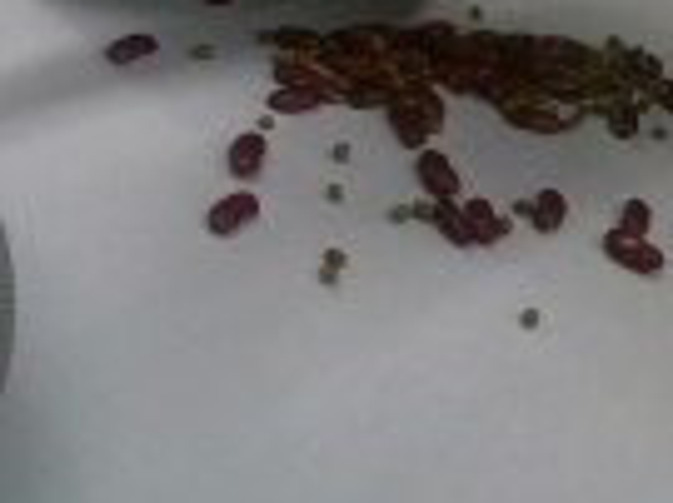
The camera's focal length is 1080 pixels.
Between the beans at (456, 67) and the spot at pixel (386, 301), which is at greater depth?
The beans at (456, 67)
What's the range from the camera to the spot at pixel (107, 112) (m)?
0.273 metres
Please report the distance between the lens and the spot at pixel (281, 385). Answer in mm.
220 millimetres
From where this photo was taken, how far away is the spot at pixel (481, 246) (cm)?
26.8 centimetres
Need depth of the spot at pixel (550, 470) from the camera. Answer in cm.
22.1 centimetres
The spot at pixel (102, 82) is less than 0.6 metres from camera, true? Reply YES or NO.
YES
